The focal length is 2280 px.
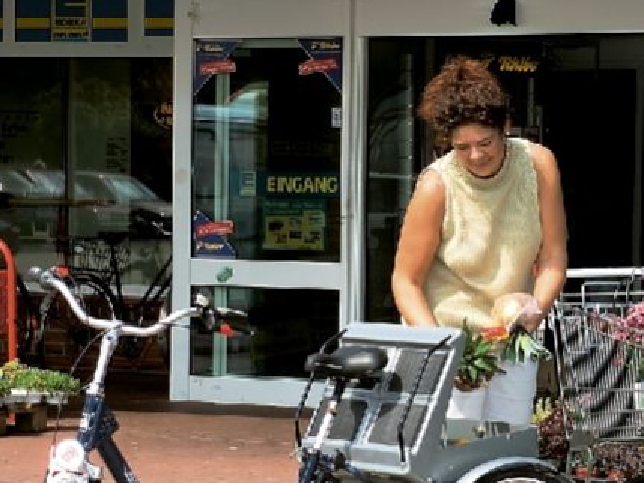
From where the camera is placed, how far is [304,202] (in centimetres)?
1449

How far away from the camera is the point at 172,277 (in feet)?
48.2

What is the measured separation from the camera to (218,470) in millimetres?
11731

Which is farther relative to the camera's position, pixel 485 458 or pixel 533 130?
pixel 533 130

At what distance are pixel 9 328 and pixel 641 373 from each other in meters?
6.57

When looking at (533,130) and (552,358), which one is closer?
(552,358)

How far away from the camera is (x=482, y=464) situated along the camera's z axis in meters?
7.08

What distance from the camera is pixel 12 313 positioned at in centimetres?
1339

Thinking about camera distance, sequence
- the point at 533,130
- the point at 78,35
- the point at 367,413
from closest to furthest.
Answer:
the point at 367,413 < the point at 533,130 < the point at 78,35

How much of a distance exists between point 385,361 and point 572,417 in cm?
91

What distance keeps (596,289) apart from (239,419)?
548 centimetres

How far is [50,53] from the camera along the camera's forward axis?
17.2 m

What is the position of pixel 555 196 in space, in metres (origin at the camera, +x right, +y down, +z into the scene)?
(0.80, -0.16, 7.83)

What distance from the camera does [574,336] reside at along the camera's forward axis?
7559mm

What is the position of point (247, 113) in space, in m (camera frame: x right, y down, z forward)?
(-0.48, -0.82, 14.64)

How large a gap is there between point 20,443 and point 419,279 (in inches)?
217

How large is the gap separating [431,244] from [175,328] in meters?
7.04

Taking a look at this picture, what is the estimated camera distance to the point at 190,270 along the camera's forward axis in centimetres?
1470

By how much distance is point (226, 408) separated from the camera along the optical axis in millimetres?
14433

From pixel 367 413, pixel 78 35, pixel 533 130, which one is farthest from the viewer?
pixel 78 35

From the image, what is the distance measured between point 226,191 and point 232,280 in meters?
0.59

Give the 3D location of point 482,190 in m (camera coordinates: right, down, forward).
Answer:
(0.54, -0.17, 7.71)

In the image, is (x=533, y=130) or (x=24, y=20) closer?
(x=533, y=130)
